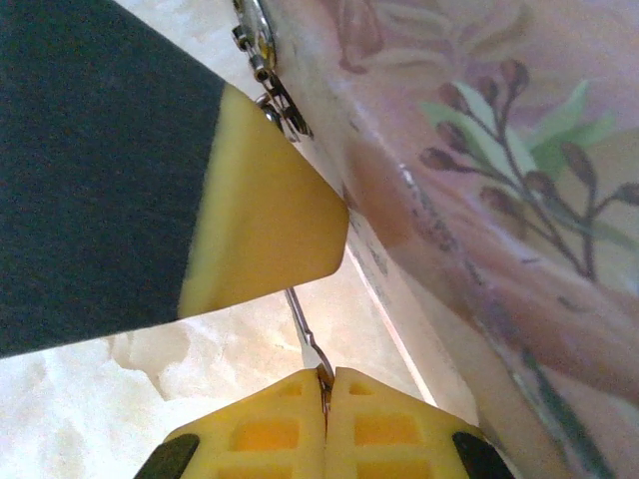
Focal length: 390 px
(1) Depth estimate for the surface at <61, 369>, please. [mm] Tell me briefly.
Solution: Its depth is about 173 millimeters.
(2) Depth estimate for the surface at <413, 438>, please. [mm] Tell me briefly.
Solution: Its depth is about 66 millimeters.
(3) Depth estimate for the key at <303, 329>, please. [mm] Tell me briefly.
Solution: Its depth is about 149 millimeters.
(4) Depth estimate for the surface at <306, 254>, please. [mm] Tell me briefly.
Solution: Its depth is about 73 millimeters.
(5) Depth estimate for the surface at <235, 446>, please. [mm] Tell me briefly.
Solution: Its depth is about 64 millimeters.
(6) Depth estimate for the surface at <118, 381>, please. [mm] Tell me briefly.
Solution: Its depth is about 164 millimeters.
